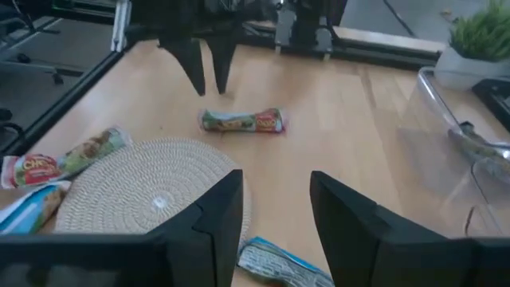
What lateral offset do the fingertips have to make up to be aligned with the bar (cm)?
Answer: Left: 2.9 centimetres
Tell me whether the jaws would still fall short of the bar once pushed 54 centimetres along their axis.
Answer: Nope
